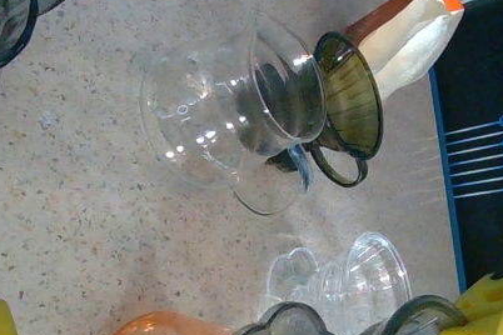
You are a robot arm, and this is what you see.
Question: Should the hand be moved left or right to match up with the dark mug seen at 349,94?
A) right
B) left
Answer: A

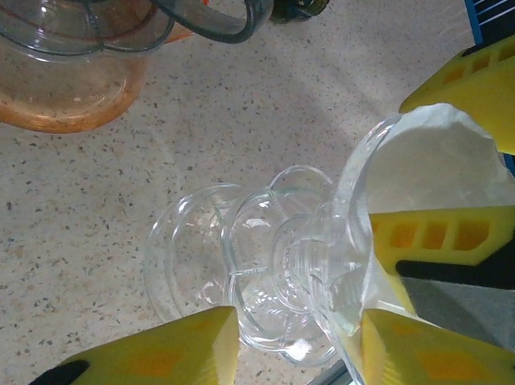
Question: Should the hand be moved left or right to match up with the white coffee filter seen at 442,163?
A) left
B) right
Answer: B

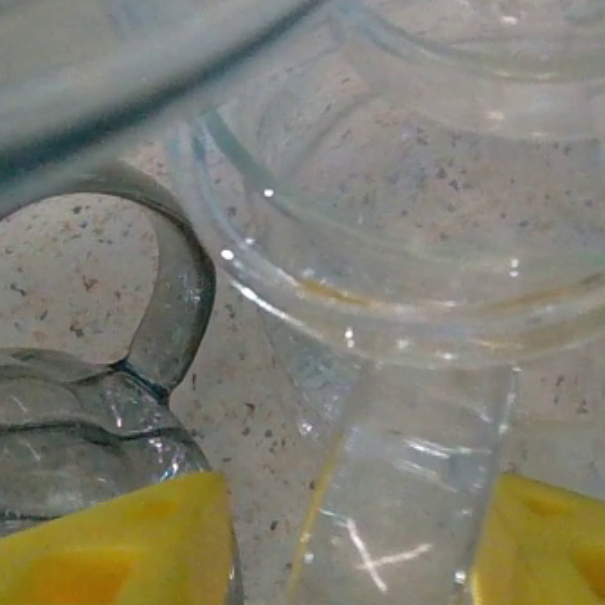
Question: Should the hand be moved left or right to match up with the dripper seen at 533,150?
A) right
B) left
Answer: A

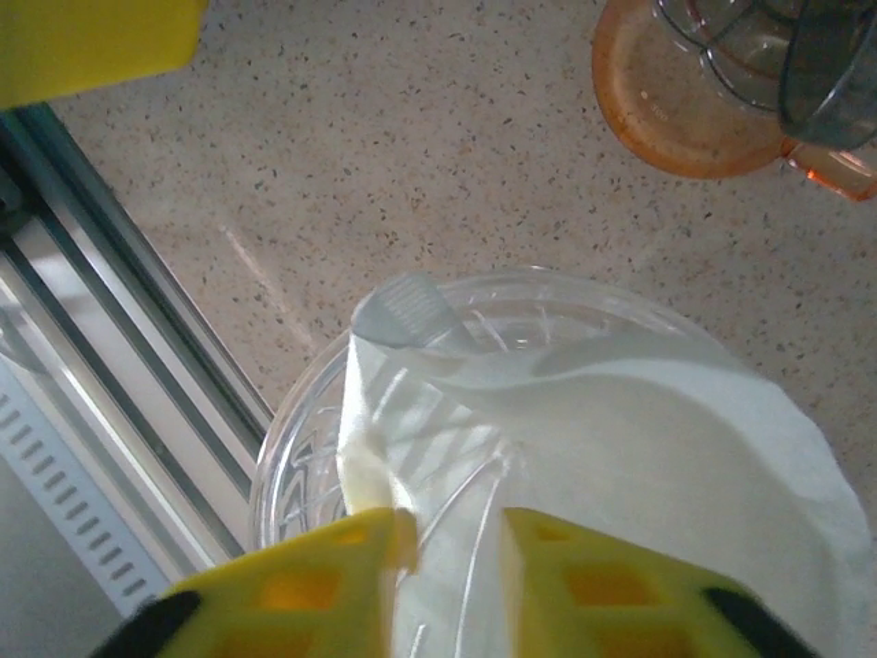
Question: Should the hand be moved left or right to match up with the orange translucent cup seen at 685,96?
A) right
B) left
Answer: A

